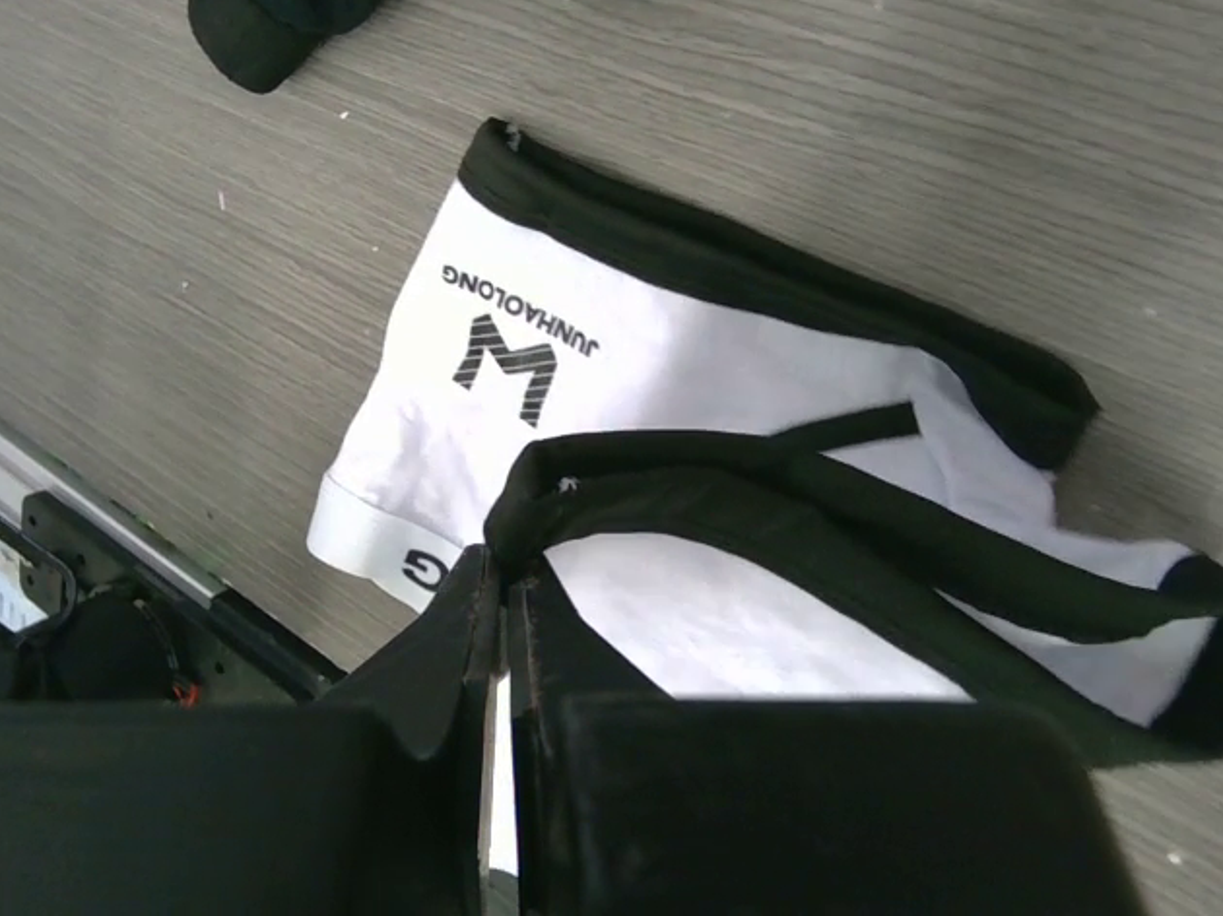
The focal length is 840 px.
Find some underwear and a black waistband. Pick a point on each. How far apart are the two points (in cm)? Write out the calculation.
Underwear: at (827, 542), depth ~ 18.4 cm
Black waistband: at (633, 228), depth ~ 23.8 cm
Offset across the image ~ 9.1 cm
Depth offset = 23.8 - 18.4 = 5.4 cm
Distance = sqrt(offset across the image**2 + depth offset**2) = sqrt(9.1**2 + 5.4**2) = 10.6 cm
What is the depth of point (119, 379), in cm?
38.6
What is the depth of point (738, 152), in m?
0.227
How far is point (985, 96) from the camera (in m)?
0.196
